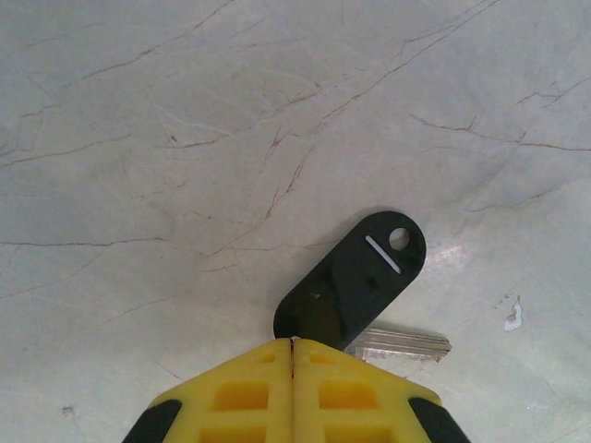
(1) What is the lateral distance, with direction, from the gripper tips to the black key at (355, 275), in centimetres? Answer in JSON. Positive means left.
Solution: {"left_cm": -1.7}
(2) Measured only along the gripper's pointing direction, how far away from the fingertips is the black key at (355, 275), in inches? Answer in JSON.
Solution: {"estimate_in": 0.5}
